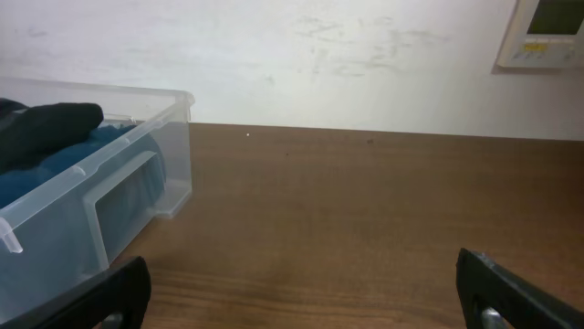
**Along the line the hand is pointing, how far ahead of the fingertips does the container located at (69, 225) lie? Tell me briefly.**
10.9 centimetres more.

**The container on the left side of the tool? Answer yes or no.**
Yes.

